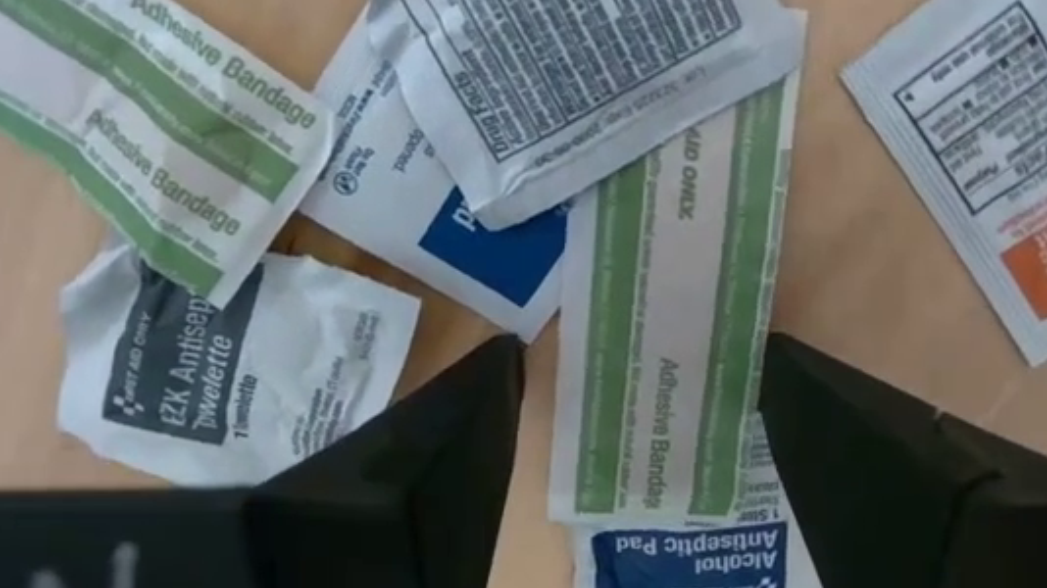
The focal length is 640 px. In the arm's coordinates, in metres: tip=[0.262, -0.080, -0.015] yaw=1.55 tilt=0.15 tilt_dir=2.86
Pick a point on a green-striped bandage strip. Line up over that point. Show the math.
Green-striped bandage strip: pixel (679, 300)
Spot straight below the gripper: (644, 367)
Offset right in the image ≈ 0.006 m
Offset up in the image ≈ 0.013 m
Image right, in the arm's axes = (cos(yaw), sin(yaw)) = (cos(1.55), sin(1.55)) = (0.021, 1.000)
Image up, in the arm's axes = (-sin(yaw), cos(yaw)) = (-1.000, 0.021)
Move = offset right × image right + offset up × image up = 0.006 × (0.021, 1.000) + 0.013 × (-1.000, 0.021) = (-0.013, 0.006) m
Target = tip + move = (0.262, -0.080) + (-0.013, 0.006) = (0.249, -0.074) m
Distance to move = √((-0.013)² + 0.006²) = 0.014 m
Already lined up (within 0.02 m)? 0.014 < 0.02, so yes
